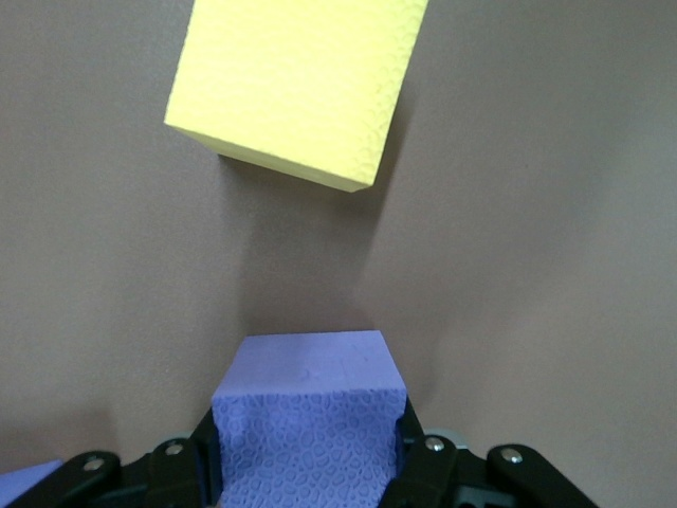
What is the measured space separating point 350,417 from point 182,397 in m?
0.097

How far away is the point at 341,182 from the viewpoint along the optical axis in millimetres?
135

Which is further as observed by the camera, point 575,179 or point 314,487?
point 575,179

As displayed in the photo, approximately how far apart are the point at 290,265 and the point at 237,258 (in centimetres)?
2.3

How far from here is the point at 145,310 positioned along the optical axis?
0.579ft

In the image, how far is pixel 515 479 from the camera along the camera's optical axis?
0.096 m

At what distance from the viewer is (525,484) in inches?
3.73

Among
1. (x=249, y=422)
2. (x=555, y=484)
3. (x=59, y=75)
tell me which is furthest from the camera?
(x=59, y=75)

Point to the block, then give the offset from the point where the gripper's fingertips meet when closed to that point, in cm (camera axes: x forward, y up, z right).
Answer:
[308,402], offset (-4.5, 1.7, 0.1)

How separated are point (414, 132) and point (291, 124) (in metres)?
0.079

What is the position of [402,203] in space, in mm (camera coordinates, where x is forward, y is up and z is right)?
(178, 23, 27)

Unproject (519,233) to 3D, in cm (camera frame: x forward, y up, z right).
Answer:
(18.3, 1.0, 8.0)

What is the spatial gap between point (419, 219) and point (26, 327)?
0.576 ft

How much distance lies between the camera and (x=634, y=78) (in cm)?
17.9

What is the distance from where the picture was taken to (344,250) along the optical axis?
0.587 feet

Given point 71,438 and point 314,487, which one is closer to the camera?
point 314,487

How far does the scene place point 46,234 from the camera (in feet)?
0.559

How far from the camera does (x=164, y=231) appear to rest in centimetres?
17.3
